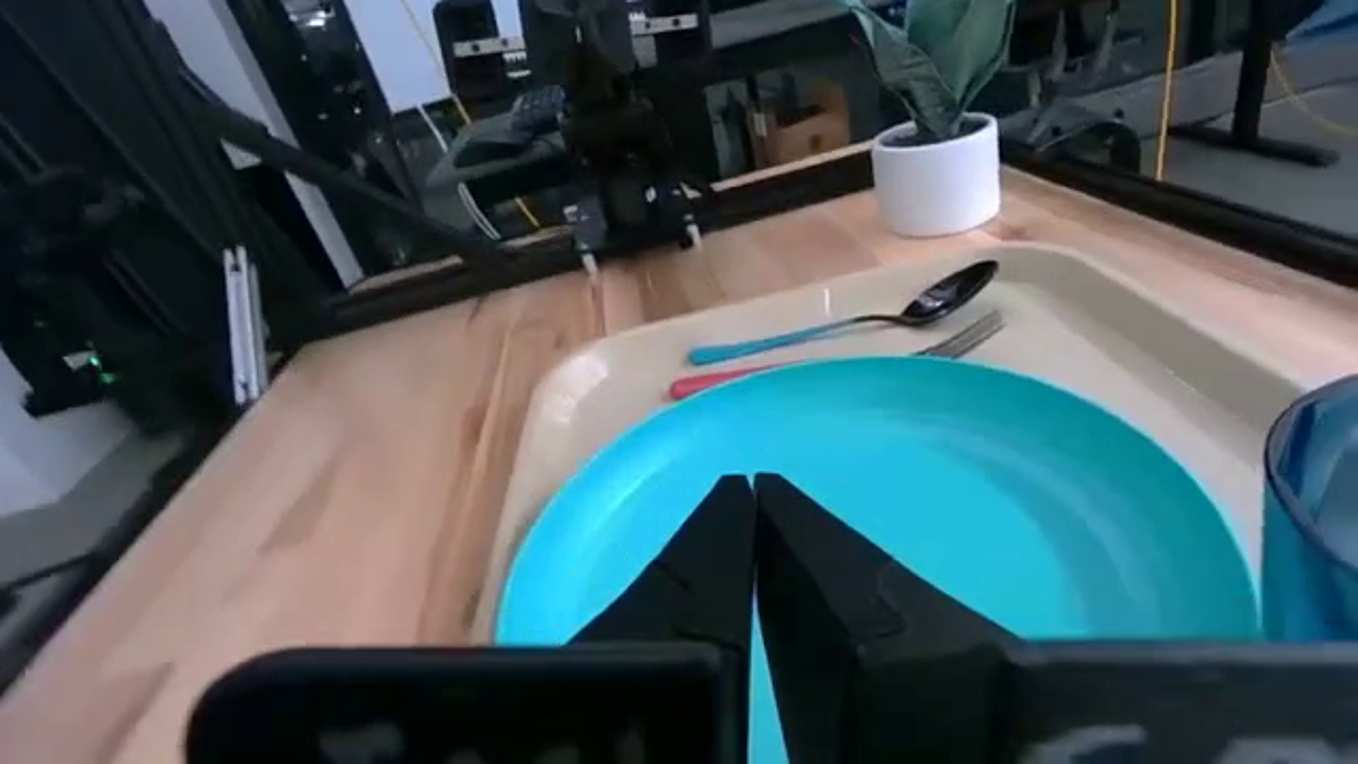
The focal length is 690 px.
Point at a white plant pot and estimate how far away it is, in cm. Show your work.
Location: (936, 179)
Edges: (876, 184), (998, 168)
Span in the image = sqrt((998 - 876)**2 + (184 - 168)**2) = 123 px
Physical span ~ 9.3 cm
Distance = focal length * physical span / span in the image = 690 * 9.3 / 123 = 52.2 cm
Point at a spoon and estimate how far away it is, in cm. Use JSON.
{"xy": [960, 287], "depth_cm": 42.8}
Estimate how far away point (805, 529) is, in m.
0.083
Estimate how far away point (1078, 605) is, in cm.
22.6
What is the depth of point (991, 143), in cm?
52.9
